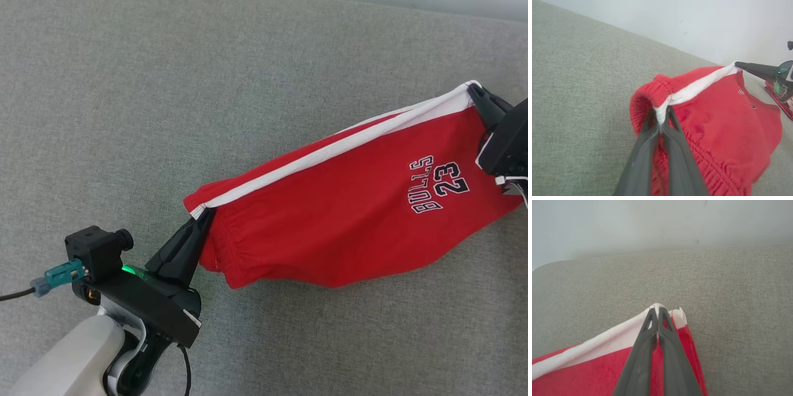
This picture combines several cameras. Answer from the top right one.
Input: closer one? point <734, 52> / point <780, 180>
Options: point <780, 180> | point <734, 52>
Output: point <780, 180>
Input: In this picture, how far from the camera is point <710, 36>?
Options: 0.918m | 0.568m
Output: 0.568m
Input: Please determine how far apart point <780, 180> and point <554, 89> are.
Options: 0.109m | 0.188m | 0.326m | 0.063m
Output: 0.326m
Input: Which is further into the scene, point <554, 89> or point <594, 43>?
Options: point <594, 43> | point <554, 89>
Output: point <594, 43>
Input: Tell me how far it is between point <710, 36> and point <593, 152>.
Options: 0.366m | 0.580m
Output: 0.580m
